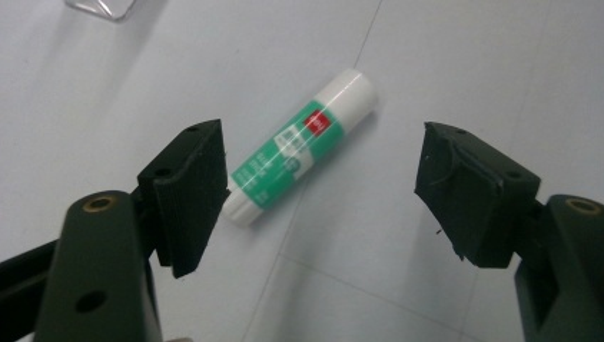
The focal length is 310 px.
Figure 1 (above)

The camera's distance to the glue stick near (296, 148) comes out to 0.149 m.
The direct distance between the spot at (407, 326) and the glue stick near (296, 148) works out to 0.098 m.
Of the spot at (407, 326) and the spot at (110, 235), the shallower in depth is the spot at (110, 235).
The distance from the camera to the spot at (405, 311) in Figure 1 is 0.146 m.
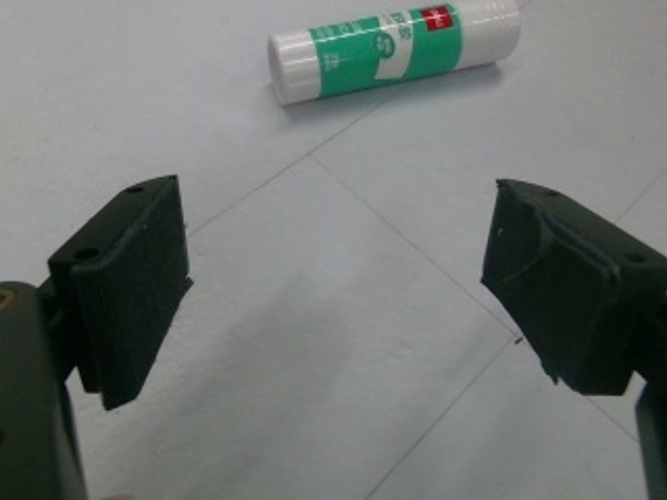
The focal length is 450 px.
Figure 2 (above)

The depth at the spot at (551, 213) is 0.089 m.
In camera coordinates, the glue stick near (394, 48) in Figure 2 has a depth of 0.168 m.
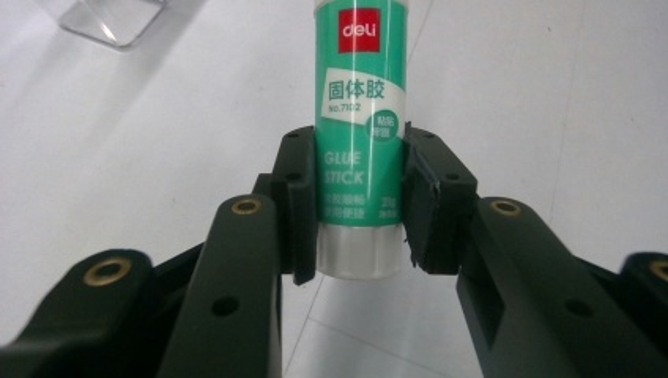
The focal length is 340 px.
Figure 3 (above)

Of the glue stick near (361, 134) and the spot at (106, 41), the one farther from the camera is the spot at (106, 41).
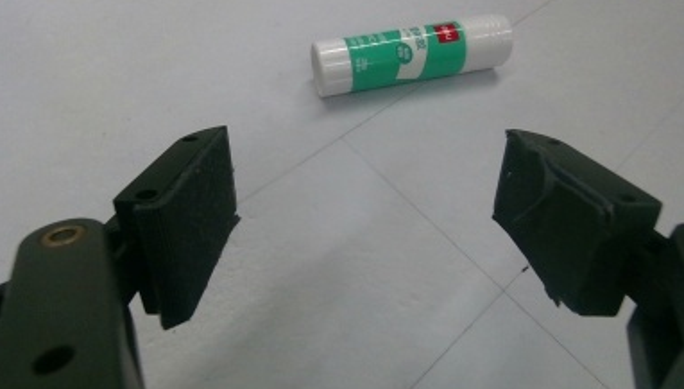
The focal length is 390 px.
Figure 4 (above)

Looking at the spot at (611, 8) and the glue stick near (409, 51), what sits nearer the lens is the glue stick near (409, 51).
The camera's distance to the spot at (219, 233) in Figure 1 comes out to 0.167 m.
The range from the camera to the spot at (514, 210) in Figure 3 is 0.075 m.
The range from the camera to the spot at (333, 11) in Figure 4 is 0.223 m.
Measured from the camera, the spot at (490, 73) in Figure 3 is 0.197 m away.
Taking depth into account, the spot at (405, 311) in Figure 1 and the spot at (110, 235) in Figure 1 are 0.131 m apart.
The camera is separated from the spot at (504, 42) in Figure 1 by 0.172 m.
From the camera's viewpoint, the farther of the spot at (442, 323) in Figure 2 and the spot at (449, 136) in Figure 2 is the spot at (449, 136) in Figure 2.
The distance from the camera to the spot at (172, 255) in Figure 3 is 0.161 m.
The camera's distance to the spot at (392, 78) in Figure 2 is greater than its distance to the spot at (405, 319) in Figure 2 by 0.037 m.
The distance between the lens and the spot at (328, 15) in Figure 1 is 0.192 m.
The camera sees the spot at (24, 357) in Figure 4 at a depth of 0.050 m.
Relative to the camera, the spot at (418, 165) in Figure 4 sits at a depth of 0.171 m.
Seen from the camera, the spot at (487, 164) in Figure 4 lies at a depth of 0.173 m.
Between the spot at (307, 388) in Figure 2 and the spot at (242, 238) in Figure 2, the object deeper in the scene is the spot at (242, 238) in Figure 2.
